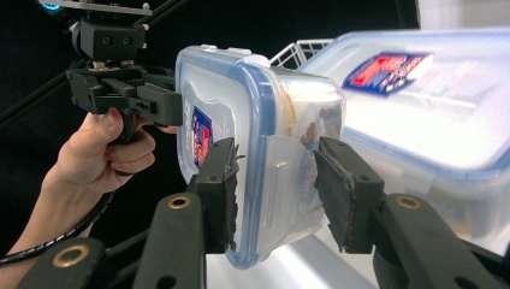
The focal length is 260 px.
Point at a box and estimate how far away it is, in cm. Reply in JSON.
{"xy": [273, 106], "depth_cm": 9.0}
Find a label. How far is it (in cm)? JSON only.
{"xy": [202, 123], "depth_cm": 16.8}
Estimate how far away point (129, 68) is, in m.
0.24
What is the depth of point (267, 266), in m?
0.43
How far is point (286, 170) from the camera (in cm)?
10.3
